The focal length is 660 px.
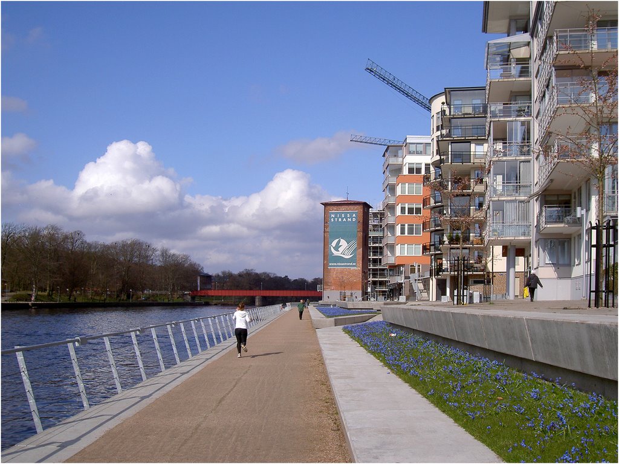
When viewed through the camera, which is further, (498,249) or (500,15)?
(498,249)

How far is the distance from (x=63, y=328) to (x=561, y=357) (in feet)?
147

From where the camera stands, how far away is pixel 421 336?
19.8 meters

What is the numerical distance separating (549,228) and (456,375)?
76.0 feet

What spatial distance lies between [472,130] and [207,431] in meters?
60.7

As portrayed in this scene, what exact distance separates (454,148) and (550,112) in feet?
116

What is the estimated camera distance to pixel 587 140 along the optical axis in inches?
777

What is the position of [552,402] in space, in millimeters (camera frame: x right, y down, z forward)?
(2968, 2076, 8039)

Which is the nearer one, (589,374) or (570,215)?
(589,374)

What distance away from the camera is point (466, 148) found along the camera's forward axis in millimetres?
64500

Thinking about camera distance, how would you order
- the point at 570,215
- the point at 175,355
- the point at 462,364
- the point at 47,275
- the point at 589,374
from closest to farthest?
the point at 589,374, the point at 462,364, the point at 175,355, the point at 570,215, the point at 47,275

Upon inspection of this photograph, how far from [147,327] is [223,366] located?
246 cm

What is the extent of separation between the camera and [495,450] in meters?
6.70

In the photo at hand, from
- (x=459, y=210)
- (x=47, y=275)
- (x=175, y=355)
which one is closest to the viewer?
(x=175, y=355)

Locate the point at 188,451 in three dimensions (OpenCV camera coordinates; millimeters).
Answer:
(-1389, 2523, 7590)

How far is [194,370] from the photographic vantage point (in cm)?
1569

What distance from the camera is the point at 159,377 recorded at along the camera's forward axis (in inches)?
568

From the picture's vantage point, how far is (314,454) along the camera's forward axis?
7.52 m

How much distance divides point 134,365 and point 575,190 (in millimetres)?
23123

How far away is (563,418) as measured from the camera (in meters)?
7.19

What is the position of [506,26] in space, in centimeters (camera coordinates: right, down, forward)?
(1316, -1373, 4409)

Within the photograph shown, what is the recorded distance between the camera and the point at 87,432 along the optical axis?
8.51m
